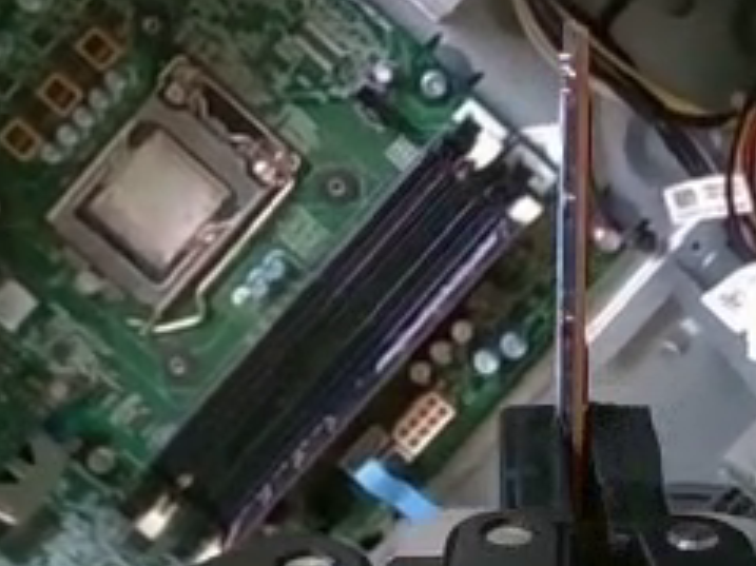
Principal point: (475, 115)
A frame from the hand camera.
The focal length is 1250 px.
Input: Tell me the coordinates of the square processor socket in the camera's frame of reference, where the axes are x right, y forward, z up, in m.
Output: (-0.084, 0.379, -0.017)
